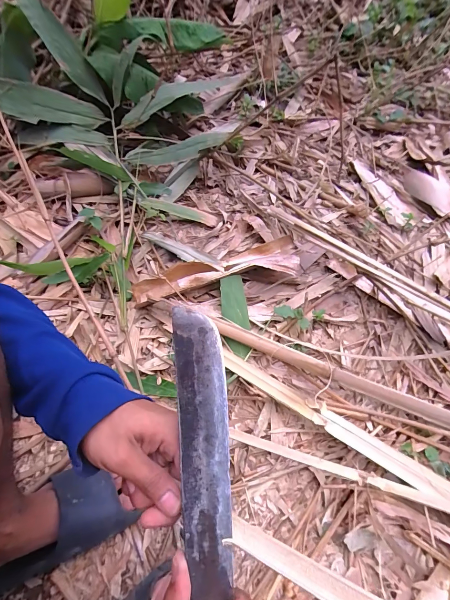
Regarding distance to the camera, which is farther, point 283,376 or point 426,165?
point 426,165

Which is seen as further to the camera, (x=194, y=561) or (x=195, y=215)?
(x=195, y=215)

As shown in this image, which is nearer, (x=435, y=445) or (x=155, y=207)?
(x=435, y=445)

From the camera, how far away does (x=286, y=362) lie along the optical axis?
58.4 cm

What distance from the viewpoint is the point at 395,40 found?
1.340 metres

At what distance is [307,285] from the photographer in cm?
69.5

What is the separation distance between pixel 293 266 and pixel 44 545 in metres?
0.614

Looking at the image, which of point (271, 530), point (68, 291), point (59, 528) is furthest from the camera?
point (68, 291)

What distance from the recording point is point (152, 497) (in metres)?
0.236

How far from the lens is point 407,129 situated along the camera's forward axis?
3.332 feet

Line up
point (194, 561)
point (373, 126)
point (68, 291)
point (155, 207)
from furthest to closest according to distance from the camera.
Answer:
point (373, 126)
point (155, 207)
point (68, 291)
point (194, 561)

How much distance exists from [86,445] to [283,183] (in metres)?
0.843

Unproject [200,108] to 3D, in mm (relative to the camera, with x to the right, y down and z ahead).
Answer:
(-75, -595, 948)

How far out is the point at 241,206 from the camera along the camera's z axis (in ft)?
2.725

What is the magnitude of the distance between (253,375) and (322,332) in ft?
0.629

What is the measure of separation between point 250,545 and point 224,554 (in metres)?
0.022

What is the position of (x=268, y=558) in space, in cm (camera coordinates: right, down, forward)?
(3.0, 17.7, 20.8)

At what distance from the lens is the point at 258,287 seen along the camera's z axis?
2.322 ft

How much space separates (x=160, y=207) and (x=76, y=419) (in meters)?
0.666

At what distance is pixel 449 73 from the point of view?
1.212 meters

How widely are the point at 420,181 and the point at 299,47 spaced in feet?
3.114

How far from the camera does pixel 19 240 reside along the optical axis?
81.9cm

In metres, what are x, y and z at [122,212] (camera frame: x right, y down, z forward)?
(-0.289, -0.247, 0.861)
